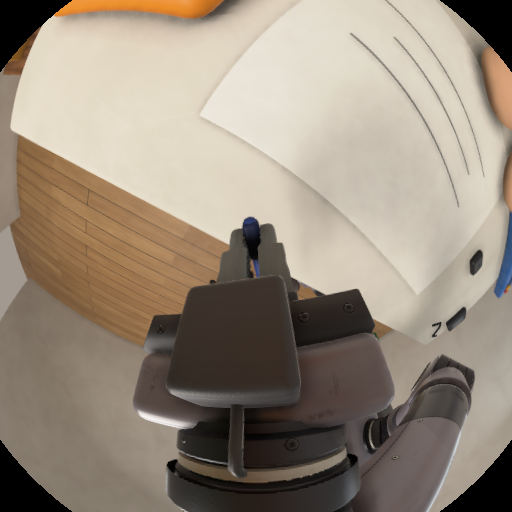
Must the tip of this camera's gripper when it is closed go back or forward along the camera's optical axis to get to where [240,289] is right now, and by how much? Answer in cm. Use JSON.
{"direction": "back", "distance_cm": 10.4}

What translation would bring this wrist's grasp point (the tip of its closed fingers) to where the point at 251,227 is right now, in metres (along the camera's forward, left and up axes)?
(-0.022, 0.002, 0.008)

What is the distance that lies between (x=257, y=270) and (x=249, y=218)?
4.9cm

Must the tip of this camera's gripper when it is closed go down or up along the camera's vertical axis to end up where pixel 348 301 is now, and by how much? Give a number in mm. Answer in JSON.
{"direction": "down", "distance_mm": 31}

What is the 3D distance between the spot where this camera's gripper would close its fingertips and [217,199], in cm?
10.4

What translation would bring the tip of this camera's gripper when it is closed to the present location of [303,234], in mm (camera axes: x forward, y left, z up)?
(106, -69, 18)

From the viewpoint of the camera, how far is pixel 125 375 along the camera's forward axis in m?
1.71

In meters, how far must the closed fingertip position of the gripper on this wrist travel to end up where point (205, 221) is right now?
0.12

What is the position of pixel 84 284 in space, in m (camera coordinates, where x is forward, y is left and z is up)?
(1.378, 1.770, -0.294)

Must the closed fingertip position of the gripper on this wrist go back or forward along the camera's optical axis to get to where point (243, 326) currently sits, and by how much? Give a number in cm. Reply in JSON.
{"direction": "back", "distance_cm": 11.4}

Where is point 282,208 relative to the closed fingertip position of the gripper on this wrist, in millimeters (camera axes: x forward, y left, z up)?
(82, -35, 48)

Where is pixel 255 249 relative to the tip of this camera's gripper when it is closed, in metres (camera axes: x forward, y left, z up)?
(-0.010, 0.000, -0.008)

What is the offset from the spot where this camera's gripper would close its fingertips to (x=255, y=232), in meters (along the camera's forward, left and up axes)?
(-0.019, 0.000, 0.004)

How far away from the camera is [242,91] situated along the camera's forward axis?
5.74 inches

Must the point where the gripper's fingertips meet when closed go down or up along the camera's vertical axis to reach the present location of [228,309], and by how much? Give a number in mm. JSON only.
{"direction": "down", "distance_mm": 27}

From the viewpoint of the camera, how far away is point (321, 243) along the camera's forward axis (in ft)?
0.90

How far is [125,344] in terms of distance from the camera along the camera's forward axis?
2.00 metres

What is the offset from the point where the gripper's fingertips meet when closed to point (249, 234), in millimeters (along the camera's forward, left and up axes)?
(-19, 4, 3)
